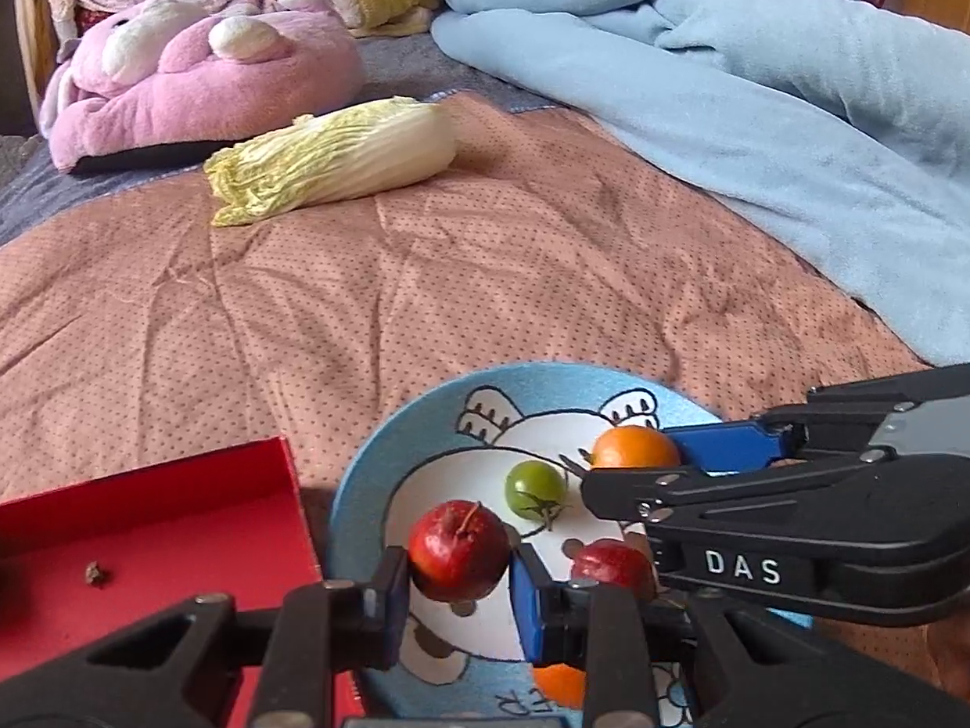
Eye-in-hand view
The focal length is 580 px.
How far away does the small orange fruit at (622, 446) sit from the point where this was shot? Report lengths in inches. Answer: about 8.1 inches
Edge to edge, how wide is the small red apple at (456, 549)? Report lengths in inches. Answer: about 1.0 inches
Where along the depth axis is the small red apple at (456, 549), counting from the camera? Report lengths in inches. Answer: about 5.5 inches
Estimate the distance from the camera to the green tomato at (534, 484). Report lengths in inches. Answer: about 9.6 inches
